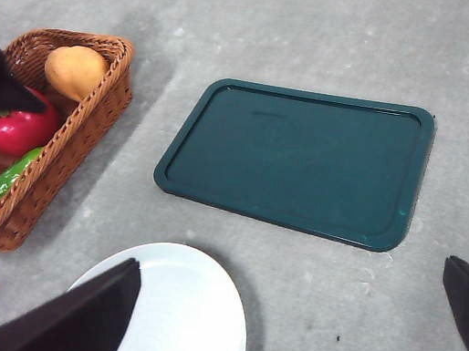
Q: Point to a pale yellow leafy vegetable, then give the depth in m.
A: I can't spot any pale yellow leafy vegetable.
